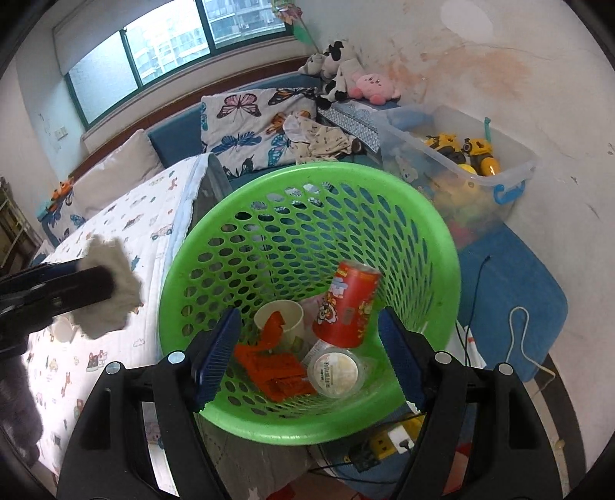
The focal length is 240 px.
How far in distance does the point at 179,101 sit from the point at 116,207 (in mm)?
1091

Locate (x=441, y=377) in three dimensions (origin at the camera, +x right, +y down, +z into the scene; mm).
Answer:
(45, 44, 63)

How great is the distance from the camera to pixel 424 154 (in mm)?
477

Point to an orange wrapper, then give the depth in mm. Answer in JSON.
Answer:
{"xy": [273, 369], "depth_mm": 235}

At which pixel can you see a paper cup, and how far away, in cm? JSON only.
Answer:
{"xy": [293, 332], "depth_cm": 29.4}

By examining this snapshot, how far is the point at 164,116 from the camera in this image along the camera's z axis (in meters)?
1.126

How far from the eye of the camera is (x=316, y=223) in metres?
0.313

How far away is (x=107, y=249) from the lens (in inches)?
4.00

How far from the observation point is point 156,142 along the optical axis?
3.248ft

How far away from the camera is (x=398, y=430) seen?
275 millimetres

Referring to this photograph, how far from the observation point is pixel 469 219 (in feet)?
1.504

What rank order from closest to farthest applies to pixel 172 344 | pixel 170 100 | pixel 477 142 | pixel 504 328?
pixel 172 344 → pixel 504 328 → pixel 477 142 → pixel 170 100

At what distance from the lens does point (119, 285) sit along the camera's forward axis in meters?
0.104

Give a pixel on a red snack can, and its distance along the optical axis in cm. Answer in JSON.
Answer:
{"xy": [346, 304], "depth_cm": 28.5}

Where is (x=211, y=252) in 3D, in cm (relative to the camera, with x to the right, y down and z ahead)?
(-11.6, 0.5, 26.6)

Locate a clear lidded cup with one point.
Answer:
(334,371)

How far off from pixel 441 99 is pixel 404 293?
2.491 feet

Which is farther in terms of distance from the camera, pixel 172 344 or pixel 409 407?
pixel 409 407

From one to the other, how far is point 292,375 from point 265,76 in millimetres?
1566

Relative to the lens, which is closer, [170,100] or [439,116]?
[439,116]

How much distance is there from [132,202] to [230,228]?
0.373m
